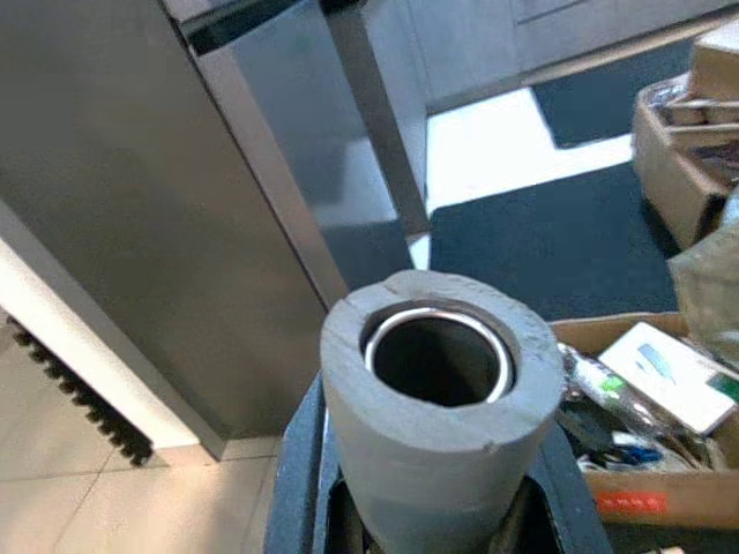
camera to pixel (219, 129) longer than camera to pixel (538, 353)?
yep
How far off is pixel (631, 347) from whoever took this picture? A rough figure will do.
0.85 meters
Find how much deeper pixel (656, 376) is than pixel (661, 476) in this image. A rough figure will do.
0.12 meters
Can you tell how far pixel (206, 54) is from the camera? A rough figure will do.
0.63 meters
How far back from the lens is pixel (700, 158)? A rough figure will do.
1.01 meters
